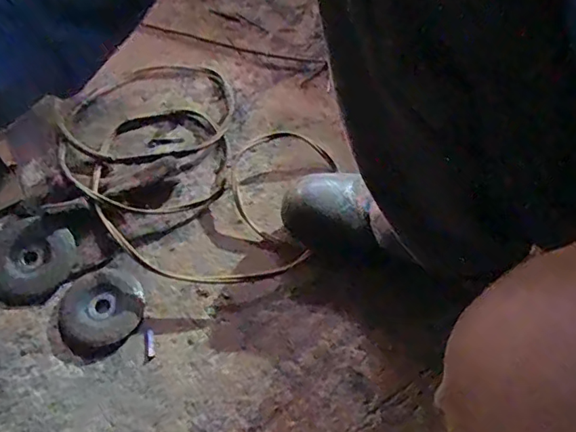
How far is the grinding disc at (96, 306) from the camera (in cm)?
56.0
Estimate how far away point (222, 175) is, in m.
0.63
